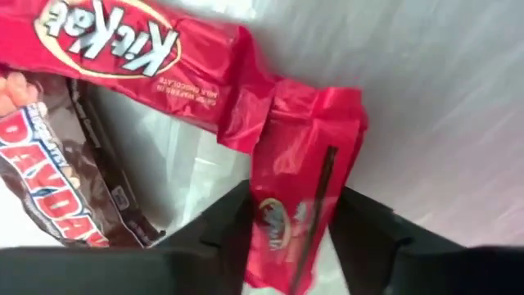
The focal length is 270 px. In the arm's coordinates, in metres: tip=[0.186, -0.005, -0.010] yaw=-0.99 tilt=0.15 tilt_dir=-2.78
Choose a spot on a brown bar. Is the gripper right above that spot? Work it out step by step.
Brown bar: pixel (56, 184)
Where the gripper would land: (288, 196)
Offset right in the image ≈ -0.080 m
Offset up in the image ≈ 0.017 m
Image right, in the arm's axes = (cos(yaw), sin(yaw)) = (cos(-0.99), sin(-0.99)) = (0.549, -0.836)
Image up, in the arm's axes = (-sin(yaw), cos(yaw)) = (0.836, 0.549)
Move = offset right × image right + offset up × image up = -0.080 × (0.549, -0.836) + 0.017 × (0.836, 0.549) = (-0.030, 0.076) m
New position = tip + move = (0.186, -0.005) + (-0.030, 0.076) = (0.156, 0.071) m
Distance to move = √((-0.030)² + 0.076²) = 0.082 m
Lined up (within 0.02 m)? 0.082 ≥ 0.02, so no
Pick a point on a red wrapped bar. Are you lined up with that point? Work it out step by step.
Red wrapped bar: pixel (299, 192)
Where the gripper would land: (288, 196)
Offset right in the image ≈ 0.001 m
Offset up in the image ≈ 0.020 m
Image right, in the arm's axes = (cos(yaw), sin(yaw)) = (cos(-0.99), sin(-0.99)) = (0.549, -0.836)
Image up, in the arm's axes = (-sin(yaw), cos(yaw)) = (0.836, 0.549)
Move = offset right × image right + offset up × image up = 0.001 × (0.549, -0.836) + 0.020 × (0.836, 0.549) = (0.017, 0.010) m
New position = tip + move = (0.186, -0.005) + (0.017, 0.010) = (0.203, 0.005) m
Distance to move = √(0.017² + 0.010²) = 0.01972 m
Lined up (within 0.02 m)? 0.01972 < 0.02, so yes
